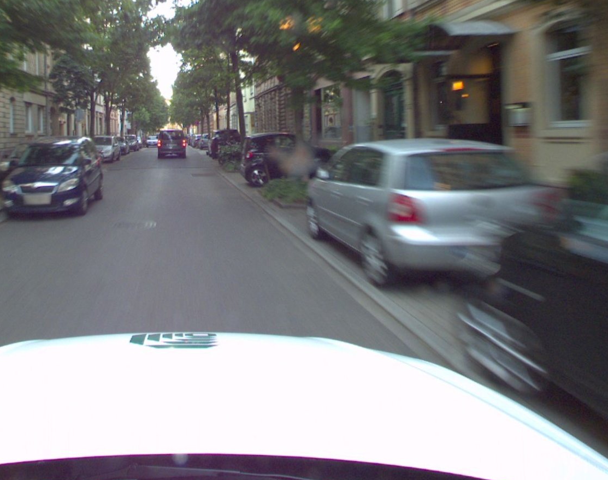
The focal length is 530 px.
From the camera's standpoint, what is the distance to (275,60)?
13.5 meters

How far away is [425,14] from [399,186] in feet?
35.5

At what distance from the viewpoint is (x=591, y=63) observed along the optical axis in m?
9.51

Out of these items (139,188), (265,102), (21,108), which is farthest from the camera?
(265,102)

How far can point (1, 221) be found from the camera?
924 centimetres

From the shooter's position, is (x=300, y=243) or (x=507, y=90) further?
(x=507, y=90)

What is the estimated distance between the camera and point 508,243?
3531 mm

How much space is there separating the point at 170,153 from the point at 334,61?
2303cm

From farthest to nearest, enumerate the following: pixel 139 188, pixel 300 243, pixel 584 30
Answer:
pixel 139 188 > pixel 584 30 > pixel 300 243

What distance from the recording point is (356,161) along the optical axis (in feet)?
21.6

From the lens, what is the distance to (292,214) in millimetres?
10453

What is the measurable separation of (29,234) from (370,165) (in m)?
5.69

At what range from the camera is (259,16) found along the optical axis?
29.3 feet

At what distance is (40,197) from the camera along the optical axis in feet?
30.0

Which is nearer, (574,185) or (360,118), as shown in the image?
(574,185)

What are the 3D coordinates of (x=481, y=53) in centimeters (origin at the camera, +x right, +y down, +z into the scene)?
(388, -420, 1284)

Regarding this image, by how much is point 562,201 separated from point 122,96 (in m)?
44.8

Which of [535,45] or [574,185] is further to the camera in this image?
[535,45]

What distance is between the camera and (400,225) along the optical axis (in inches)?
215

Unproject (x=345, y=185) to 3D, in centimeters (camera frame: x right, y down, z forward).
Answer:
(43, -65, 654)

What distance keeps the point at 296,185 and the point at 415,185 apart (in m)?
7.07

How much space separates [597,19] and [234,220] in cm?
658

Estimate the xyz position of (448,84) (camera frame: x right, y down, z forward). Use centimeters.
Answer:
(336, -377, 1370)
